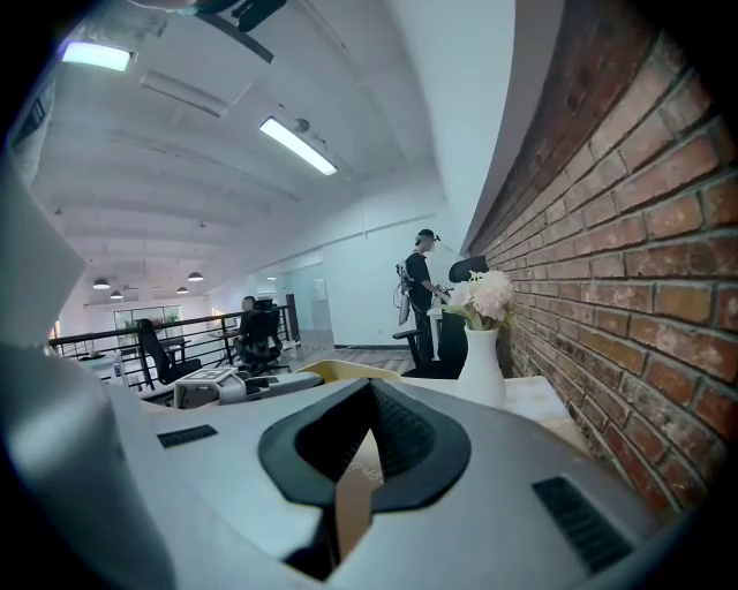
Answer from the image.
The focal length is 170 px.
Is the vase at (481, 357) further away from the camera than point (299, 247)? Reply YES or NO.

NO.

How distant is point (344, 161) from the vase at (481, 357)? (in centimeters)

336.2 centimeters.

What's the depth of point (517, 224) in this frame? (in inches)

25.5 inches.

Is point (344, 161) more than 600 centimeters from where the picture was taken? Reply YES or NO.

NO.

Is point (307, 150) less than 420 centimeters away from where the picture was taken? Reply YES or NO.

YES.

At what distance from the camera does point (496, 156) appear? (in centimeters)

42.3 centimeters.

